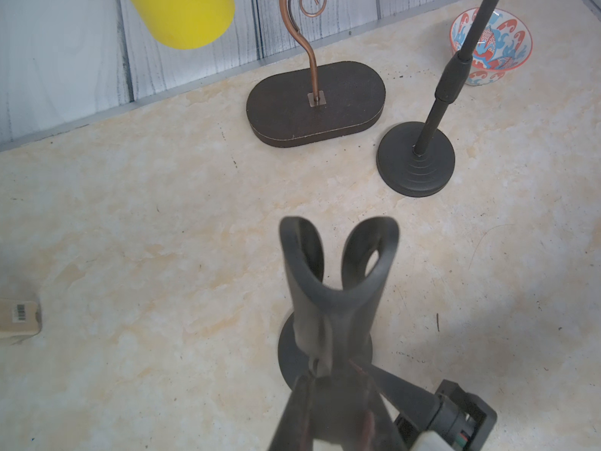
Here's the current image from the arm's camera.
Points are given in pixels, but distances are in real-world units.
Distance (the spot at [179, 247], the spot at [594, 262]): 22.2 in
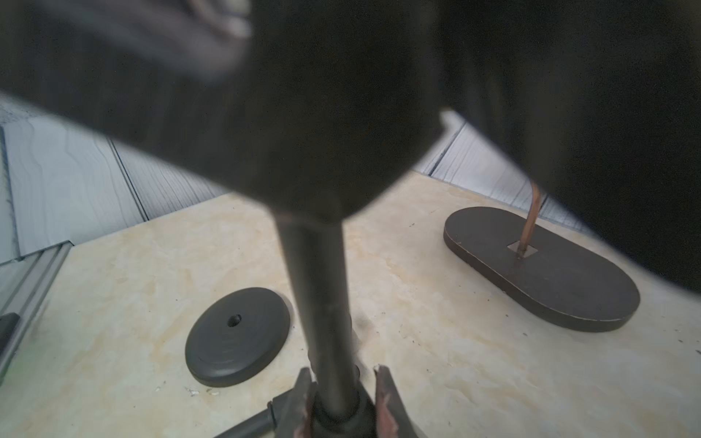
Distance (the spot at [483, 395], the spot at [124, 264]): 21.5 in
